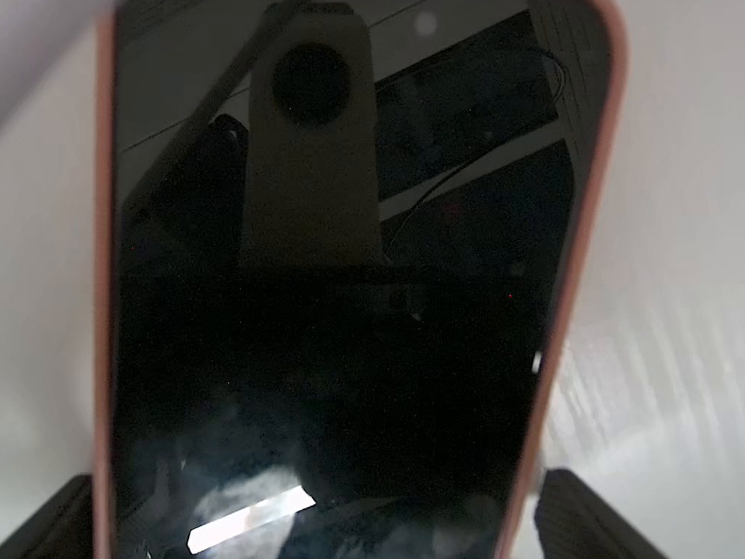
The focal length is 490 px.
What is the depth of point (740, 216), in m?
0.087
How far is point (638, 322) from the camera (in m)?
0.091
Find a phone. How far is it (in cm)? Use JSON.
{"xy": [360, 98], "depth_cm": 7.6}
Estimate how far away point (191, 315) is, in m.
0.081
